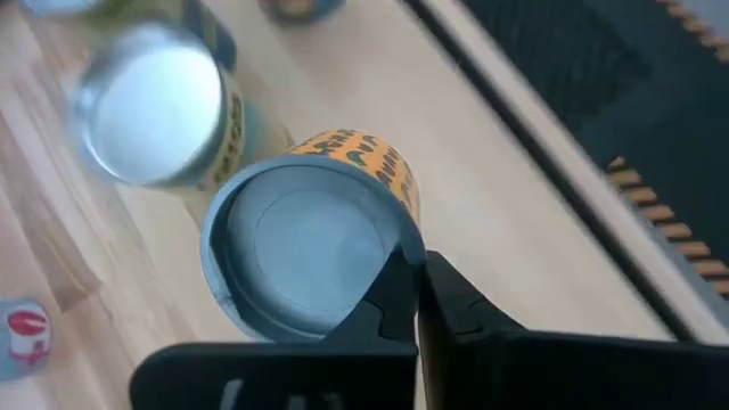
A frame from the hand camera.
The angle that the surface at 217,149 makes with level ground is 88°.
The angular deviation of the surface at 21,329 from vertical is 3°.
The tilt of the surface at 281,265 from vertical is 71°.
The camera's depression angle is 80°.
